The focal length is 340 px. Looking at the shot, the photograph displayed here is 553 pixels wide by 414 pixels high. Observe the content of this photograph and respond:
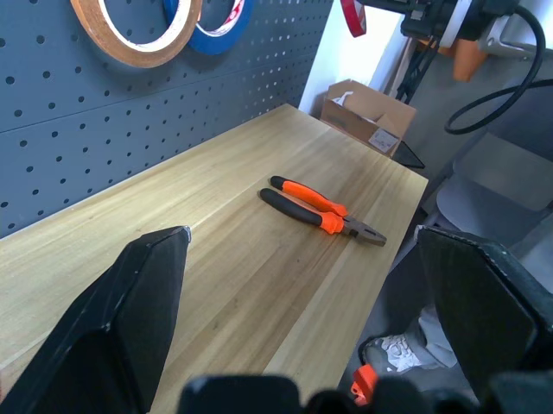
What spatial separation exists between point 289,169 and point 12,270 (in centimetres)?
33.1

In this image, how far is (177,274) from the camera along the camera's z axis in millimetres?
95

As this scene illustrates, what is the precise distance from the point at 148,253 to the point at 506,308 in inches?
2.98

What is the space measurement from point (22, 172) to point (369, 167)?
1.487 feet

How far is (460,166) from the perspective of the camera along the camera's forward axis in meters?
1.037

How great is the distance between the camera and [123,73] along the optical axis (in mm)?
295

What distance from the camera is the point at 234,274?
321 mm

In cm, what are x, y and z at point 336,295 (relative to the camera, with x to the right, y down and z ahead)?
(5.9, 8.6, 33.5)

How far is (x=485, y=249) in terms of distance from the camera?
7.6 cm

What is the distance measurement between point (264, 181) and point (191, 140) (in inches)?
4.36

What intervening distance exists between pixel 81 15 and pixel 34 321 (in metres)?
0.214

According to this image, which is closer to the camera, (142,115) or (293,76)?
(142,115)

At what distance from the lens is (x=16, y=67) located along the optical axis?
0.222 metres

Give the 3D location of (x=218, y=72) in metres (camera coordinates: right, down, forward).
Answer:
(-0.071, -0.167, 0.411)

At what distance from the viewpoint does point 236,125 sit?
1.721 ft

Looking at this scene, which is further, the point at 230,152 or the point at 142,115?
the point at 230,152

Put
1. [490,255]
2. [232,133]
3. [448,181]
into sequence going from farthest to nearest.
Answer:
[448,181]
[232,133]
[490,255]

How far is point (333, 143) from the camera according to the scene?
57.7 centimetres

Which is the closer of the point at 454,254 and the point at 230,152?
the point at 454,254

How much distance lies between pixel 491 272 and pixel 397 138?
40.19 inches

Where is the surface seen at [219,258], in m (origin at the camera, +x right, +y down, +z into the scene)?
(-0.056, 0.048, 0.330)

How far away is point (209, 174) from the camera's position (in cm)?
42.2

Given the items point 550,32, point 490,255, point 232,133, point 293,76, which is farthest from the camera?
point 293,76
